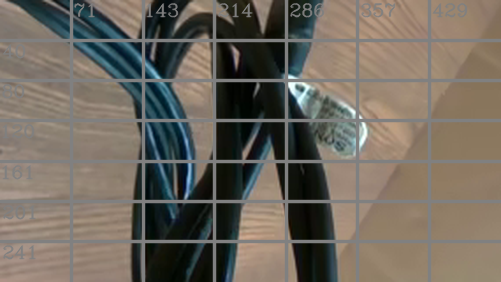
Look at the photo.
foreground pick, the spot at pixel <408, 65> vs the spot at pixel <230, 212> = the spot at pixel <230, 212>
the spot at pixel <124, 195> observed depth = 470mm
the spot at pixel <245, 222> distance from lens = 646mm
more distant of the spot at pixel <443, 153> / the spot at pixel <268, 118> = the spot at pixel <443, 153>
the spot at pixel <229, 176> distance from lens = 109mm
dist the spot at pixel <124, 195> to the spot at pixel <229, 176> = 375mm
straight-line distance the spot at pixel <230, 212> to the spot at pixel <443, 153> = 847mm
